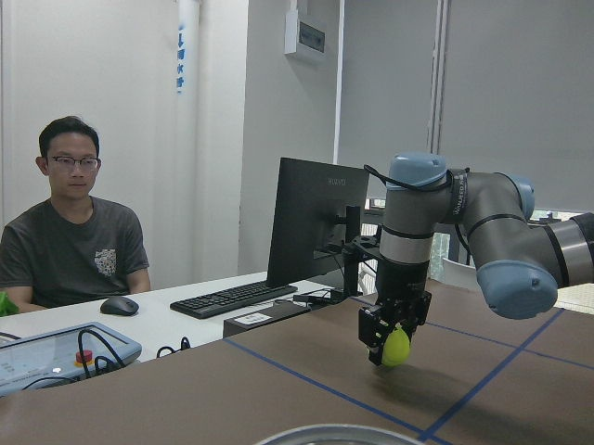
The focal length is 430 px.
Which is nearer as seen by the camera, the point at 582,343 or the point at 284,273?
the point at 582,343

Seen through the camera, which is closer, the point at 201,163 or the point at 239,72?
the point at 239,72

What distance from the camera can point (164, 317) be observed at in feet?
3.864

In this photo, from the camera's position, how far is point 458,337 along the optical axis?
853 millimetres

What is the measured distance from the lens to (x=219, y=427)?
0.511 m

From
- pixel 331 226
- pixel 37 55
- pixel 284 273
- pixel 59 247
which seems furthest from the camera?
pixel 37 55

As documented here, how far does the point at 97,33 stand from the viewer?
2.379m

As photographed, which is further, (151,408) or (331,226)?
(331,226)

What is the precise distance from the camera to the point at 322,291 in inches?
58.54

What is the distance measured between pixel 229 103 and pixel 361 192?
1.314 meters

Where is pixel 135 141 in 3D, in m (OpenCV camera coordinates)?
(-0.979, -0.502, 2.603)

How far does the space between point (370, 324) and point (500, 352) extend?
12.65 inches

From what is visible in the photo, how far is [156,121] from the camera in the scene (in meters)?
2.685

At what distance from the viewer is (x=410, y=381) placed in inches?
25.78

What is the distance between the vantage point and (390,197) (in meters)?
0.593

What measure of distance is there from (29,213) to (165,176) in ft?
4.134

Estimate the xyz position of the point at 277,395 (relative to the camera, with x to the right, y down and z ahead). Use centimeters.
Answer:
(-2.8, 23.6, 59.2)

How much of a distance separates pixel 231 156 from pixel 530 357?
192.9cm

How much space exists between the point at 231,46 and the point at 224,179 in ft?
2.400

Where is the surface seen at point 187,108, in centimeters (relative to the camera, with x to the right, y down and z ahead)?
(-62.8, -67.0, 247.8)

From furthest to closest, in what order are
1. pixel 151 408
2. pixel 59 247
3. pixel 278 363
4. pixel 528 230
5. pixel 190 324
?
pixel 59 247, pixel 190 324, pixel 278 363, pixel 151 408, pixel 528 230

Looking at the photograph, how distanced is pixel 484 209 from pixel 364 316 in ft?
0.740

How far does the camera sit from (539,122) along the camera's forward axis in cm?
208.8
